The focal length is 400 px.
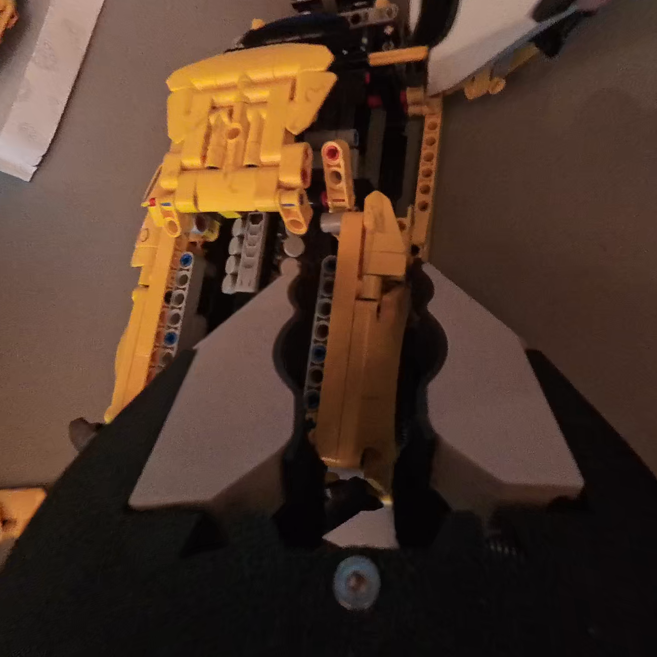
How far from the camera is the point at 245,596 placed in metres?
0.052

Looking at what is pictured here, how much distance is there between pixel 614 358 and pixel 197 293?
16.6 cm

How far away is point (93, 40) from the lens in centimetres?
28.6

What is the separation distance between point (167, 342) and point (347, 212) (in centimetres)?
8.6

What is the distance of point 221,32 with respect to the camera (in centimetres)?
24.2

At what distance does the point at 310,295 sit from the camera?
5.80 inches

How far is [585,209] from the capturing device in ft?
0.507

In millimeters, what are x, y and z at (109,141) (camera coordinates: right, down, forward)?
(-139, -123, 266)

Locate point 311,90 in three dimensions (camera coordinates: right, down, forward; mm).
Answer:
(-5, -79, 127)

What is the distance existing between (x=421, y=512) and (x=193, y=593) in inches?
5.21

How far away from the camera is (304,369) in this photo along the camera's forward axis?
0.143 meters

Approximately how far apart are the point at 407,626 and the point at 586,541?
3.0cm

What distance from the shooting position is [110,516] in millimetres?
66

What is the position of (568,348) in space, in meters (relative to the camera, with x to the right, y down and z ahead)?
(0.098, 0.007, 0.152)

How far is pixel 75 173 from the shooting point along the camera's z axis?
0.274 m

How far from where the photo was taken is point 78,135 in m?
0.278

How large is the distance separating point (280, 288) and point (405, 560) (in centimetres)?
8.0
